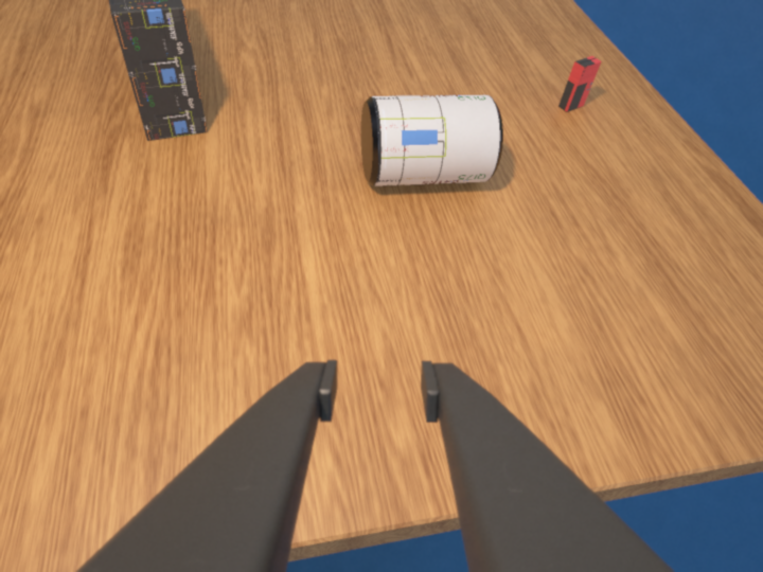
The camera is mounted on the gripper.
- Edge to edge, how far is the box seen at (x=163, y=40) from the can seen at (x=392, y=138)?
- 145 millimeters
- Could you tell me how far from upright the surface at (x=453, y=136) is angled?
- 41 degrees
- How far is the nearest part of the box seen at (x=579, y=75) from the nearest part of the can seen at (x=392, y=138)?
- 139 millimeters
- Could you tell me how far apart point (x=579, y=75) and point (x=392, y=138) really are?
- 252 millimeters
